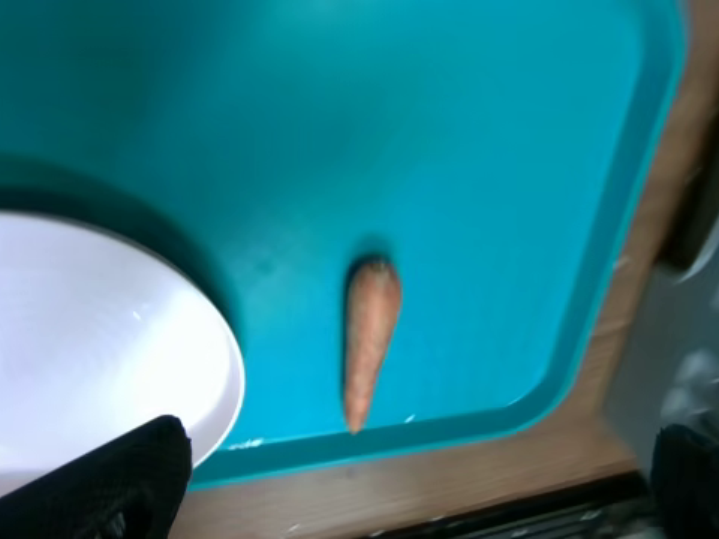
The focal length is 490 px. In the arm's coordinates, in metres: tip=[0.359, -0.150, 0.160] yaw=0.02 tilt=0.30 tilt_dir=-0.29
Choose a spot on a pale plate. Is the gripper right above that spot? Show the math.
Pale plate: at (89, 346)
Spot straight below the gripper: (323, 168)
Offset right in the image ≈ -0.122 m
Offset up in the image ≈ -0.079 m
Image right, in the arm's axes = (cos(yaw), sin(yaw)) = (cos(0.02), sin(0.02)) = (1.000, 0.020)
Image up, in the arm's axes = (-sin(yaw), cos(yaw)) = (-0.020, 1.000)
Move = offset right · image right + offset up · image up = -0.122 · (1.000, 0.020) + (-0.079) · (-0.020, 1.000) = (-0.120, -0.081) m
Target = tip + move = (0.359, -0.150) + (-0.120, -0.081) = (0.239, -0.231) m
Distance to move = √((-0.120)² + (-0.081)²) = 0.145 m
Lined up (within 0.02 m)? 0.145 ≥ 0.02, so no
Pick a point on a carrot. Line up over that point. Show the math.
Carrot: at (372, 286)
Spot straight below the gripper: (323, 168)
Offset right in the image ≈ 0.017 m
Offset up in the image ≈ -0.054 m
Image right, in the arm's axes = (cos(yaw), sin(yaw)) = (cos(0.02), sin(0.02)) = (1.000, 0.020)
Image up, in the arm's axes = (-sin(yaw), cos(yaw)) = (-0.020, 1.000)
Move = offset right · image right + offset up · image up = 0.017 · (1.000, 0.020) + (-0.054) · (-0.020, 1.000) = (0.018, -0.054) m
Target = tip + move = (0.359, -0.150) + (0.018, -0.054) = (0.377, -0.204) m
Distance to move = √(0.018² + (-0.054)²) = 0.057 m
Lined up already (within 0.02 m)? 0.057 ≥ 0.02, so no
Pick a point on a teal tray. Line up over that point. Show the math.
Teal tray: at (282, 135)
Spot straight below the gripper: (323, 168)
Offset right in the image ≈ -0.017 m
Offset up in the image ≈ 0.016 m
Image right, in the arm's axes = (cos(yaw), sin(yaw)) = (cos(0.02), sin(0.02)) = (1.000, 0.020)
Image up, in the arm's axes = (-sin(yaw), cos(yaw)) = (-0.020, 1.000)
Move = offset right · image right + offset up · image up = -0.017 · (1.000, 0.020) + 0.016 · (-0.020, 1.000) = (-0.017, 0.016) m
Target = tip + move = (0.359, -0.150) + (-0.017, 0.016) = (0.342, -0.134) m
Distance to move = √((-0.017)² + 0.016²) = 0.023 m
Lined up already (within 0.02 m)? 0.023 ≥ 0.02, so no
